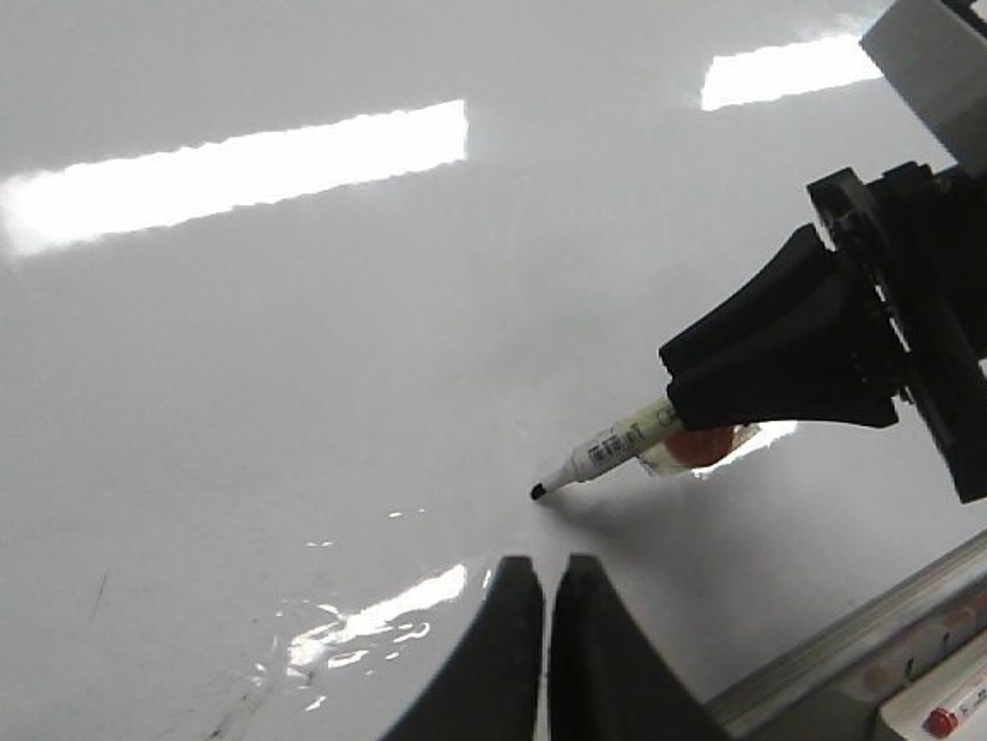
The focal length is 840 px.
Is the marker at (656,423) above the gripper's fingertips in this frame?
Yes.
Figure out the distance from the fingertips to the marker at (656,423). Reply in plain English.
The Euclidean distance from the gripper fingertips to the marker at (656,423) is 189 mm.
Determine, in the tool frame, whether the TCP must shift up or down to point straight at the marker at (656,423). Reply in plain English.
To aim directly at the marker at (656,423), the end effector must shift, in its own frame, down.
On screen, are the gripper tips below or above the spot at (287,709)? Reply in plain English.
In the image, the gripper tips are above the spot at (287,709).
